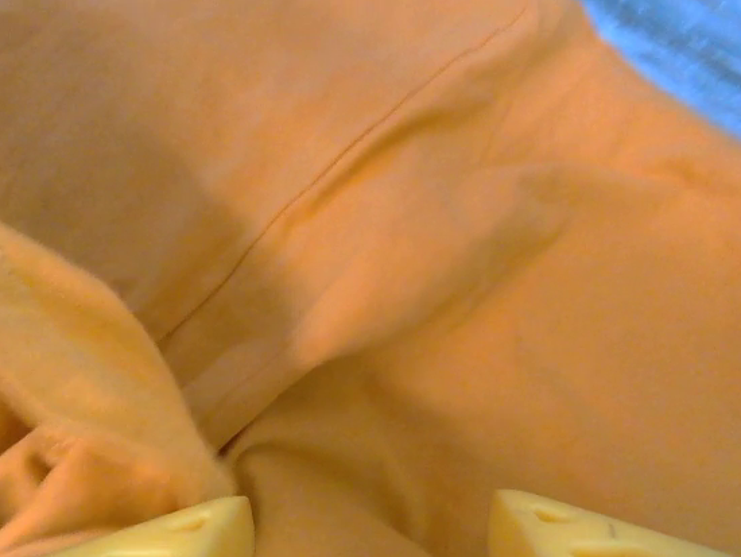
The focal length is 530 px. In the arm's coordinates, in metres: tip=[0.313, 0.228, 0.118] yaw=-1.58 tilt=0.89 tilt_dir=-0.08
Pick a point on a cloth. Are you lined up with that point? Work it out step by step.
Cloth: at (434, 265)
Where the gripper would land if it went straight down: (351, 540)
Gap right in the image ≈ 0.038 m
Gap up in the image ≈ 0.110 m
Image right, in the arm's axes = (cos(yaw), sin(yaw)) = (cos(-1.58), sin(-1.58)) = (-0.009, -1.000)
Image up, in the arm's axes = (-sin(yaw), cos(yaw)) = (1.000, -0.009)
Move = gap right * image right + gap up * image up = 0.038 * (-0.009, -1.000) + 0.110 * (1.000, -0.009) = (0.110, -0.039) m
Goal = tip + move = (0.313, 0.228) + (0.110, -0.039) = (0.423, 0.189) m
Distance to move = sqrt(0.110^2 + (-0.039)^2) = 0.117 m
Lined up (within 0.02 m)? 0.117 >= 0.02, so no
